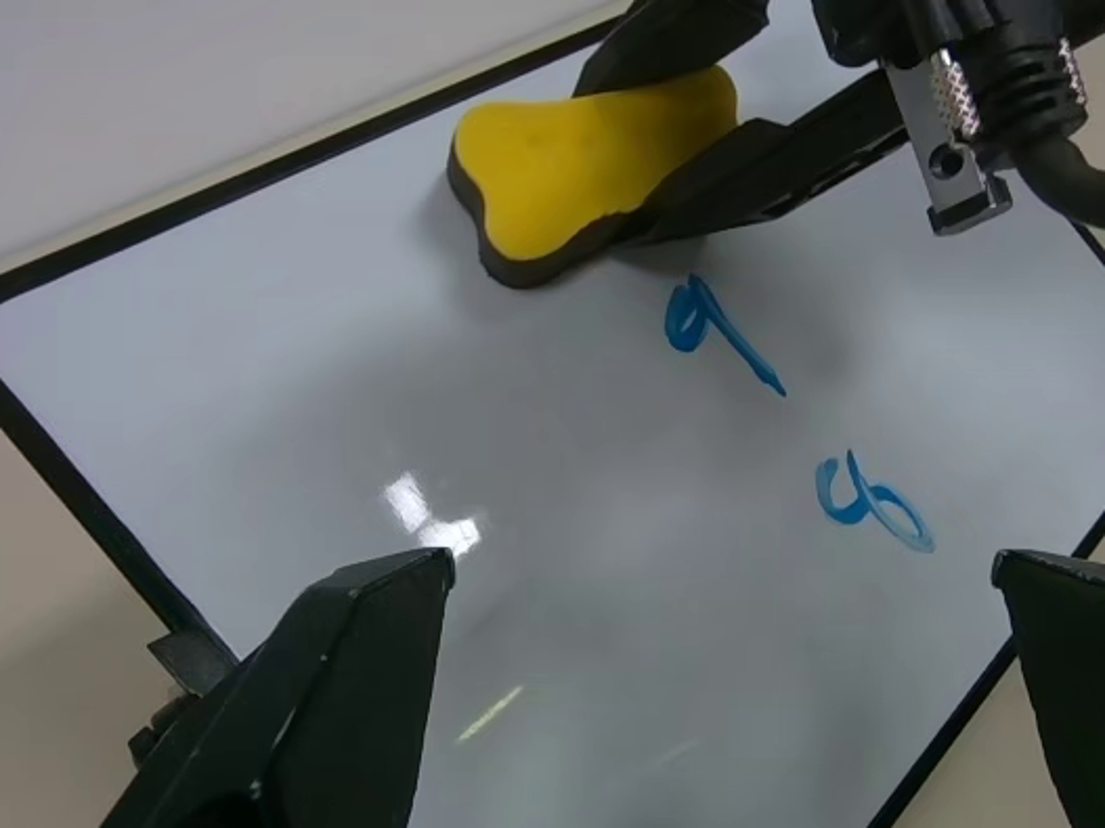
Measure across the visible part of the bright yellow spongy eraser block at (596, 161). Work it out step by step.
Real size ~ 3.2 cm
Endpoints: (586, 96), (609, 241)
Size in pixels = sqrt((609 - 586)**2 + (241 - 96)**2) = 147 px
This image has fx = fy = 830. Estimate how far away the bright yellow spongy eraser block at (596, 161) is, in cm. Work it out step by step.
Distance from the camera = focal length * real size / size in pixels = 830 * 3.2 / 147 = 18.1 cm
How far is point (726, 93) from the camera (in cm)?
19.0
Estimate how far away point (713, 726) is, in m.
0.163
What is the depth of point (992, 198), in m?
0.132
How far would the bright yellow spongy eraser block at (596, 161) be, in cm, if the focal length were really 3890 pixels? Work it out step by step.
Distance from the camera = focal length * real size / size in pixels = 3890 * 3.2 / 147 = 84.7 cm
